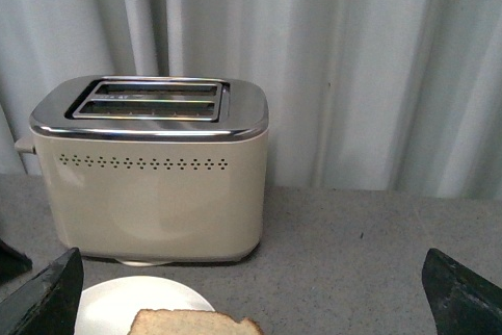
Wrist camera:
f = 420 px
Operator: In the camera's view, which way, left or right, should the toaster be pushed to move it toward the gripper?
Robot: right
Operator: With pixel columns counted from the left edge, is the toaster's column minus the centre column negative or positive?
Robot: negative
